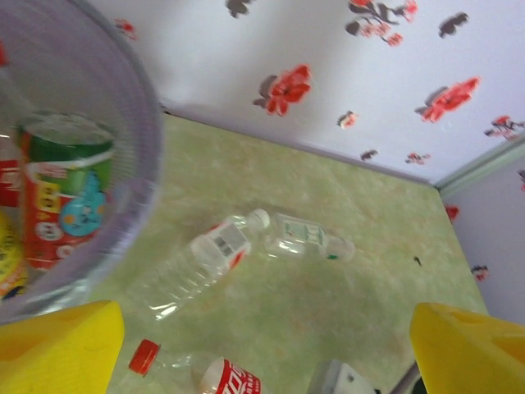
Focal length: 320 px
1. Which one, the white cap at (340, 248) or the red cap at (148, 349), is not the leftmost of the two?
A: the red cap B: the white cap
B: the white cap
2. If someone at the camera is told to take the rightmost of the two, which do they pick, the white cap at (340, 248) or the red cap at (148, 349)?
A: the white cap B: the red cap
A: the white cap
